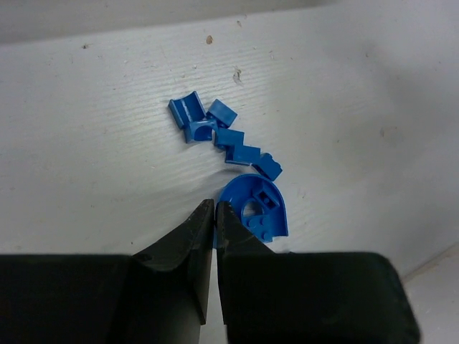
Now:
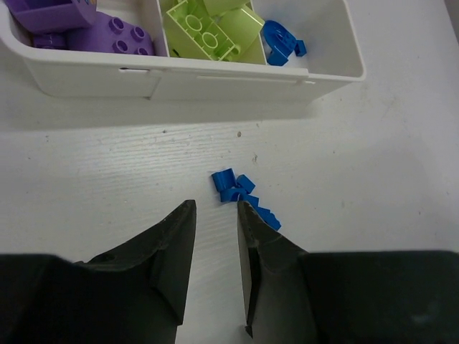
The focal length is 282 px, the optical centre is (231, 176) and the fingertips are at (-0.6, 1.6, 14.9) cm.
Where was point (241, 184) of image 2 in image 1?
[214, 115]
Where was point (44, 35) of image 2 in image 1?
out of view
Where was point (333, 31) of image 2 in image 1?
out of view
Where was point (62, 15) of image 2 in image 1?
out of view
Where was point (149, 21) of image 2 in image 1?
out of view
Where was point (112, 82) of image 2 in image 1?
out of view
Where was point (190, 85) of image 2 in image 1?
out of view
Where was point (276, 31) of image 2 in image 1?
out of view
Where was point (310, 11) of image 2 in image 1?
out of view
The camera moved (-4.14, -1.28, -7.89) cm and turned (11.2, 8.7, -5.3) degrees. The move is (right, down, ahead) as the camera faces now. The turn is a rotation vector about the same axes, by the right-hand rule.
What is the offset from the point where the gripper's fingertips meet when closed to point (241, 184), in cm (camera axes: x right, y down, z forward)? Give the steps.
In image 1: (214, 115)
Lens distortion: small
With the camera's turn undone = (214, 115) rotated by (-11.2, -8.7, 5.3) degrees = (174, 167)
Disparity in x = 174 - 241 = -67 px
Pixels from centre = 174 - 231 = -57 px
Depth = (focal length * move right - pixels from centre * move ahead) / disparity = (282 * (-4.14) - (-57) * (-7.89)) / (-67) = (-1167.48 - 449.73) / (-67) = -1617.21 / (-67) = 24.1 cm
Right of the camera = (x - centre x) * depth / focal length = (241 - 231) * 24.1 / 282 = 0.9 cm
Down from the camera = (y - centre y) * depth / focal length = (184 - 176) * 24.1 / 282 = 0.7 cm
From the fingertips = (right, down, depth) - fingertips = (0.9, 0.7, 24.1) - (-0.6, 1.6, 14.9) = (1.5, -0.9, 9.2) cm
Would the fingertips close on that exact spot? no
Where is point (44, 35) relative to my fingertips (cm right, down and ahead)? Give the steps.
In image 1: out of view, so can't triangulate
Depth by eye: about 16.7 cm
Right of the camera: about -11.2 cm
Down from the camera: about -8.5 cm
From the fingertips = (right, down, depth) - fingertips = (-11.2, -8.5, 16.7) - (-0.6, 1.6, 14.9) = (-10.6, -10.1, 1.8) cm
Would the fingertips close on that exact spot? no
